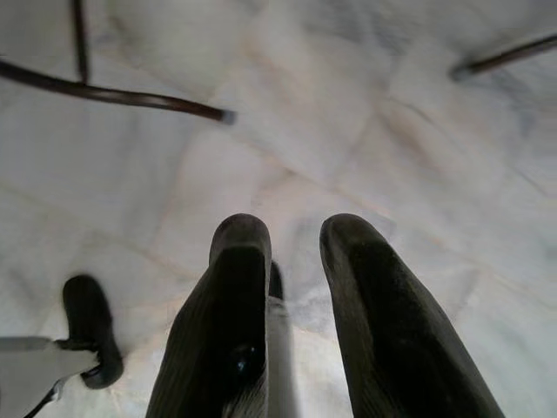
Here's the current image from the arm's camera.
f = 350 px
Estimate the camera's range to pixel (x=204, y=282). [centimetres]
7.0
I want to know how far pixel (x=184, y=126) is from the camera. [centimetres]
64.9
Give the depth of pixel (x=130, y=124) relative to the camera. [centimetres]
64.9
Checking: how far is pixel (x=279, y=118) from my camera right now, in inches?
25.6
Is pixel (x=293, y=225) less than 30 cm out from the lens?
no
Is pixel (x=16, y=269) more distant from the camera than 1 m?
no
